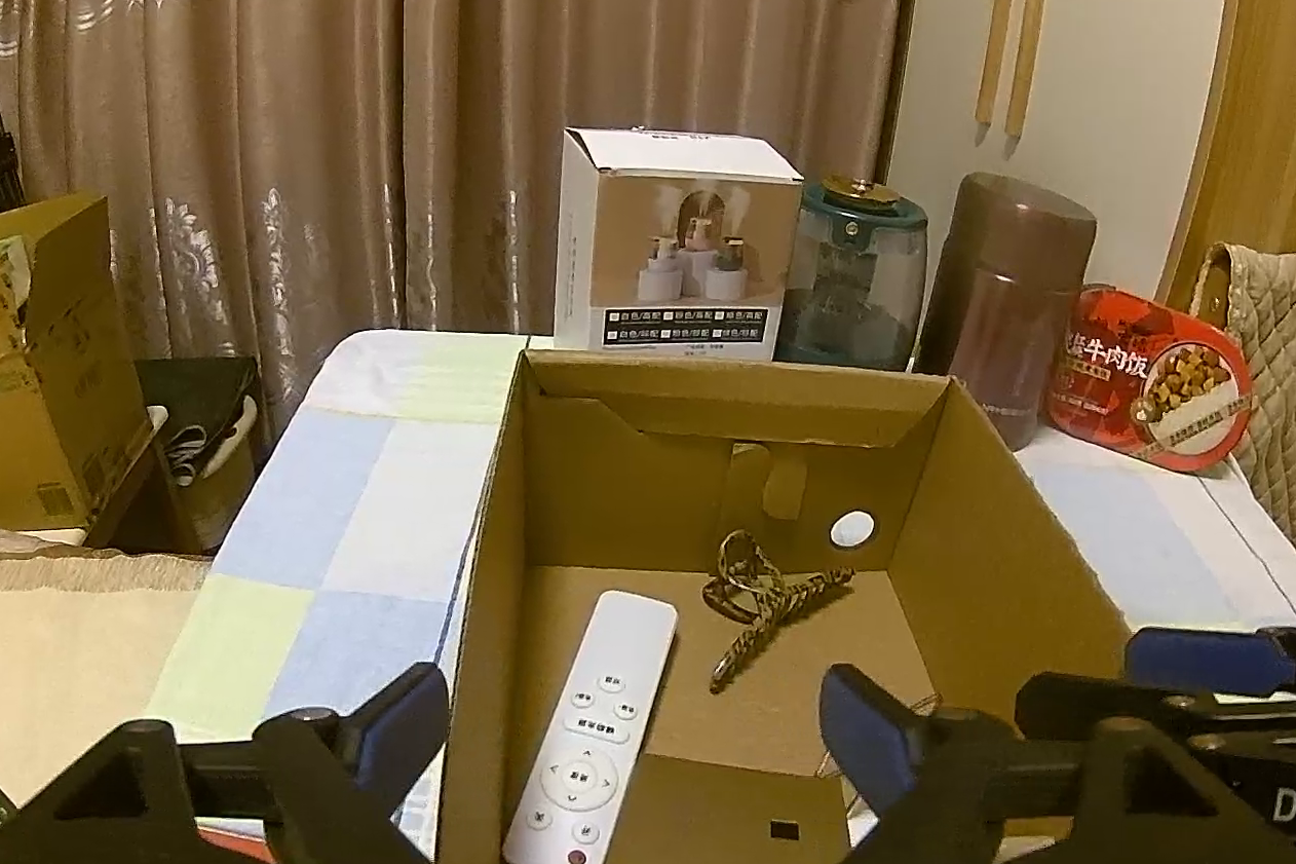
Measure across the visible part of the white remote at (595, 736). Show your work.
Actual span ≈ 3.9 cm
Endpoints: (550, 722), (639, 750)
Apparent span = sqrt((639 - 550)^2 + (750 - 722)^2) = 93 px
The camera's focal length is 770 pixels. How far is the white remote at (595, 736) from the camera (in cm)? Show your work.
Depth = focal length * actual span / apparent span = 770 * 3.9 / 93 = 32.3 cm
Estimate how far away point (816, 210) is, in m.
0.478
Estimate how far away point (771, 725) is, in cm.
33.8
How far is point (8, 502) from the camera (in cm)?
78.6
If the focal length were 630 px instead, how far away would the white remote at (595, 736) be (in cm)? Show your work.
Depth = focal length * actual span / apparent span = 630 * 3.9 / 93 = 26.4 cm
